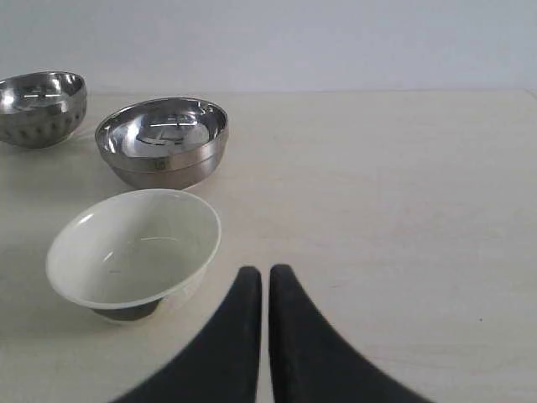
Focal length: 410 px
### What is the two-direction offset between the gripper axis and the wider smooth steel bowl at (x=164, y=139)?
0.120 metres to the left; 0.052 metres down

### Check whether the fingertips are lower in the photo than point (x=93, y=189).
yes

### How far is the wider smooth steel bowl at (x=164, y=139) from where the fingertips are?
~0.408 metres

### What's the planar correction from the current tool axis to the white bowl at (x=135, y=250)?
0.118 metres to the left; 0.119 metres down

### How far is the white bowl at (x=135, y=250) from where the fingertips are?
~0.291 metres

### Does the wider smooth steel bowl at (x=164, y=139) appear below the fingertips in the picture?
no

